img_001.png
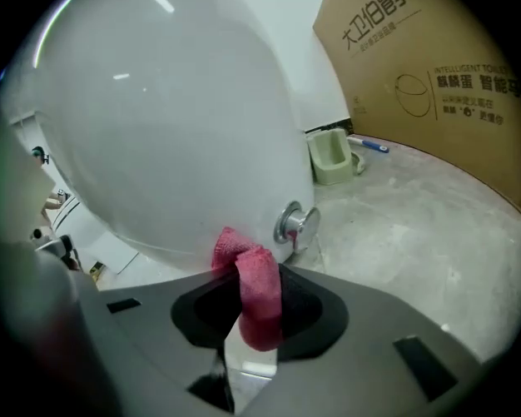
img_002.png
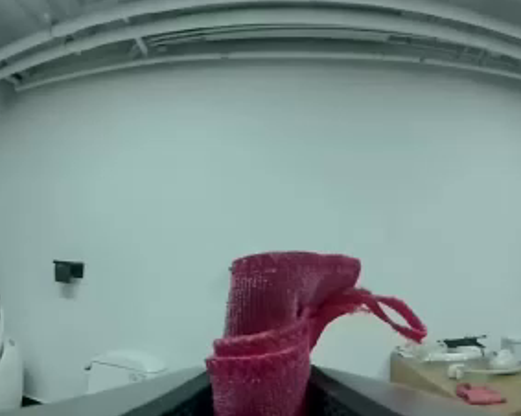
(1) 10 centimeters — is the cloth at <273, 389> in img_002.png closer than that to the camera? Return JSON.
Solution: {"value": true}
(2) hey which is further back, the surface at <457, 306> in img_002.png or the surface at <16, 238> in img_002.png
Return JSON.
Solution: {"value": "surface at <16, 238> in img_002.png"}
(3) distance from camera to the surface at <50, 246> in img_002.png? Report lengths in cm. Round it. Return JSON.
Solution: {"value_cm": 165}
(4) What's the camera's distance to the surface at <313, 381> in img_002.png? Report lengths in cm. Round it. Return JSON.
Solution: {"value_cm": 9}
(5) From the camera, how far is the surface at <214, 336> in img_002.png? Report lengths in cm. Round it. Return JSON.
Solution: {"value_cm": 143}
